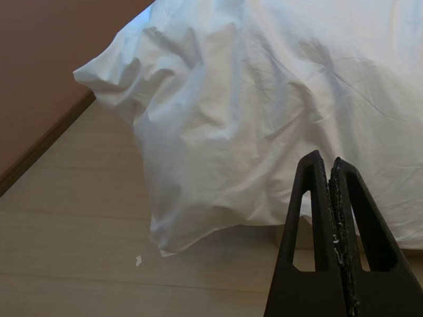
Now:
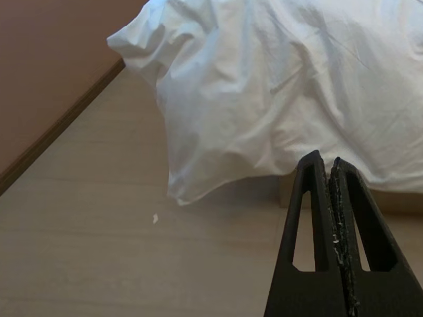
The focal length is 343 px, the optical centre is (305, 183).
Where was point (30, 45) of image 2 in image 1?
[3, 63]
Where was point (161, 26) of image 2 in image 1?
[136, 60]
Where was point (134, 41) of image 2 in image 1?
[105, 76]
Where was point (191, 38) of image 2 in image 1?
[171, 74]
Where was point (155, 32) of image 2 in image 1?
[128, 67]
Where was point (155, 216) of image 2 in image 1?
[138, 258]
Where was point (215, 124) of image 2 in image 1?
[201, 175]
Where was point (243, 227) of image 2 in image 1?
[236, 272]
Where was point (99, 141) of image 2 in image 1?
[81, 167]
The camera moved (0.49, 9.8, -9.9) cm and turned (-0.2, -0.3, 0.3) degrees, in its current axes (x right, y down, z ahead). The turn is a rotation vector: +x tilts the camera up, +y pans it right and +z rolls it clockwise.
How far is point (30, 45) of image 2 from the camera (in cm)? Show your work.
In image 1: (3, 63)
Lens distortion: small
Without the rotation = (3, 63) rotated by (0.2, 0.3, -0.3) degrees = (5, 64)
Disparity in x = 5 - 30 = -25 px
Pixels from centre = 5 - 305 = -300 px
Depth = (focal length * move right - pixels from centre * move ahead) / disparity = (343 * 0.49 - (-300) * (-9.9)) / (-25) = (168.07 - 2970) / (-25) = -2801.93 / (-25) = 112.1 cm
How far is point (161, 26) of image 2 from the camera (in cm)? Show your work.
In image 1: (136, 60)
Lens distortion: small
Without the rotation = (136, 60) rotated by (0.2, 0.3, -0.3) degrees = (137, 60)
Disparity in y = 60 - 26 = 34 px
Pixels from centre = 60 - 183 = -123 px
Depth = (focal length * move down - pixels from centre * move ahead) / disparity = (343 * 9.8 - (-123) * (-9.9)) / 34 = (3361.4 - 1217.7) / 34 = 2143.7 / 34 = 63.0 cm
